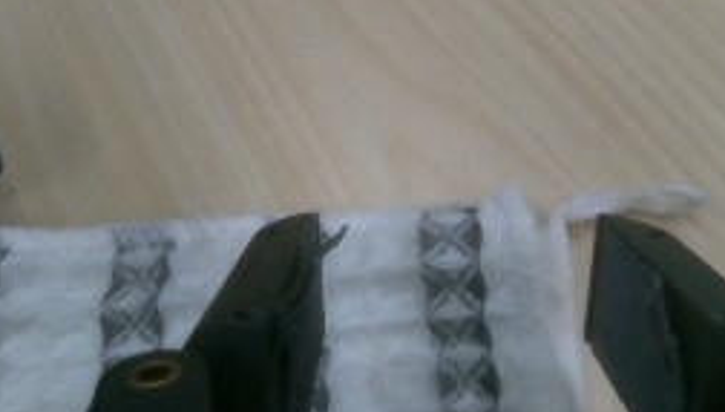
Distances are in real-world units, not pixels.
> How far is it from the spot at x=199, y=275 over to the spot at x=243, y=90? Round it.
0.05 m.
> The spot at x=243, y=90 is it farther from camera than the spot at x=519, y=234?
Yes.
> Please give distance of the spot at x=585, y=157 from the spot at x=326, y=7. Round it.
0.08 m.
